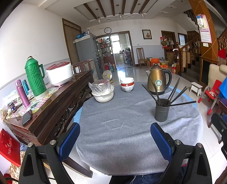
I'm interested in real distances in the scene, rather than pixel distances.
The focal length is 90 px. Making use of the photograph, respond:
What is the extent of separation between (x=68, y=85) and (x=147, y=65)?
448.3 cm

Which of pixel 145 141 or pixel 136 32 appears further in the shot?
pixel 136 32

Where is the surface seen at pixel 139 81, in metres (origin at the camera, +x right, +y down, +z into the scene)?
(0.818, -0.346, 2.729)

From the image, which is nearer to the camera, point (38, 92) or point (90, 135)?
point (90, 135)

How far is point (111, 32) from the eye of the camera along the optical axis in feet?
12.991

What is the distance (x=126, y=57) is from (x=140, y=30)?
68.35 inches

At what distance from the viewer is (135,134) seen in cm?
37.7

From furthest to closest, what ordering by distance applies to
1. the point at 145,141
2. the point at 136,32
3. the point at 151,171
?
1. the point at 136,32
2. the point at 145,141
3. the point at 151,171

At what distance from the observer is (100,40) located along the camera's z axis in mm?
4192

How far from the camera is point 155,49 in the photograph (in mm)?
4174

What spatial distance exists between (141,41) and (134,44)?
16.52 inches

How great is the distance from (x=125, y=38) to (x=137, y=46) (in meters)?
0.780

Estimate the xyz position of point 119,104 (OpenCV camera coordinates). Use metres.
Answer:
(0.044, 0.089, 0.633)

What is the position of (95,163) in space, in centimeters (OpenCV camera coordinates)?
(-7.1, 27.6, 26.3)

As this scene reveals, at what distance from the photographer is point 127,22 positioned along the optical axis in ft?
11.976

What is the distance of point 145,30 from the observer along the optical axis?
3.762 meters

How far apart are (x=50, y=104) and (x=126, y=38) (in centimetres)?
494.2

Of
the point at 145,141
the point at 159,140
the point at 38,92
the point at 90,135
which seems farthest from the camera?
the point at 38,92

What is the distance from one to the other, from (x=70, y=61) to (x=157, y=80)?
2.526 metres

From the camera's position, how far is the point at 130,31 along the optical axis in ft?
12.698

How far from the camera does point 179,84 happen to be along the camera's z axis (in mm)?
1987

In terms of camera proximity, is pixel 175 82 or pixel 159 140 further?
pixel 175 82

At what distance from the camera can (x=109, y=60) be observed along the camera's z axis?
4.550 metres
